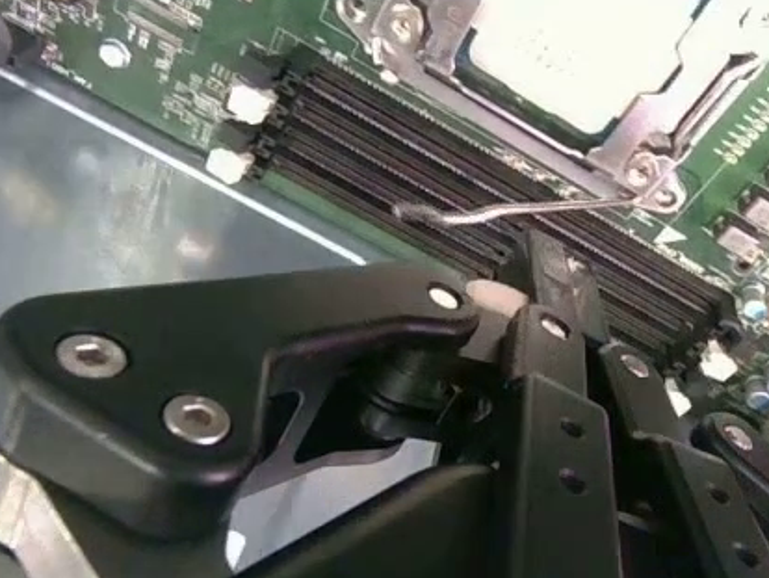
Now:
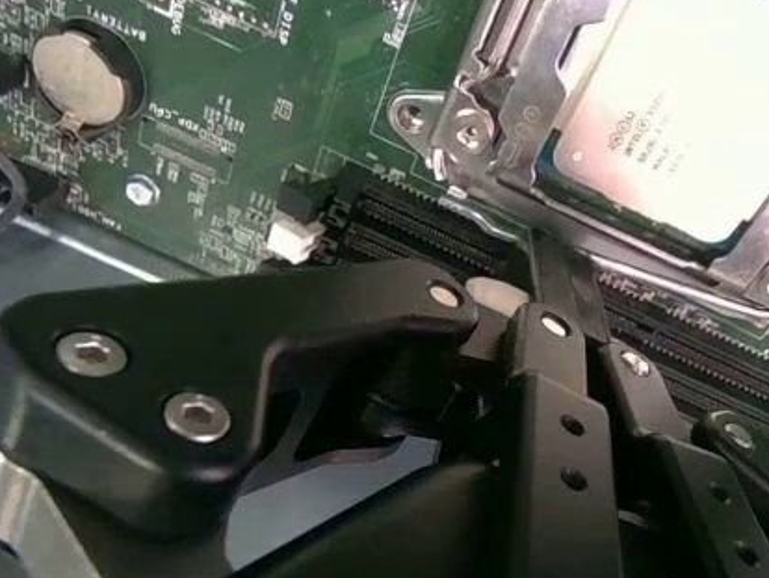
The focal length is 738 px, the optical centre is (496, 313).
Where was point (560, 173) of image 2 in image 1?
[474, 66]
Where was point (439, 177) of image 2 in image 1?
[376, 61]
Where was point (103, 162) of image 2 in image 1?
[79, 24]
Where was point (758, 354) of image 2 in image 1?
[625, 232]
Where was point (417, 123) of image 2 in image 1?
[359, 14]
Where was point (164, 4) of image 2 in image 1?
out of view
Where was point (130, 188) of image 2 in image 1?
[104, 50]
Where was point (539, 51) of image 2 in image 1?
out of view
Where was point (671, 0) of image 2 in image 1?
out of view
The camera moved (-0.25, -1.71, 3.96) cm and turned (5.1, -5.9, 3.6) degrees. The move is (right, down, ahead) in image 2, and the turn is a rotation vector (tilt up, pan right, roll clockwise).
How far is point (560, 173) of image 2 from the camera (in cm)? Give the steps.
Match in image 1: (474, 66)
Lens distortion: small
Corrected for the turn = (474, 66) rotated by (-5.1, 5.9, -3.6) degrees = (537, 136)
Parallax in y = 136 - 173 = -37 px
Pixels from centre = 136 - 313 = -177 px
Depth = (focal length × move down - pixels from centre × move ahead) / parallax = (738 × (-1.71) - (-177) × 3.96) / (-37) = (-1261.98 - (-700.92)) / (-37) = -561.06 / (-37) = 15.2 cm
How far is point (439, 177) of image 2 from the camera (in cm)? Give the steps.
Match in image 1: (376, 61)
Lens distortion: small
Corrected for the turn = (376, 61) rotated by (-5.1, 5.9, -3.6) degrees = (442, 140)
Parallax in y = 140 - 177 = -37 px
Pixels from centre = 140 - 313 = -173 px
Depth = (focal length × move down - pixels from centre × move ahead) / parallax = (738 × (-1.71) - (-173) × 3.96) / (-37) = (-1261.98 - (-685.08)) / (-37) = -576.9 / (-37) = 15.6 cm
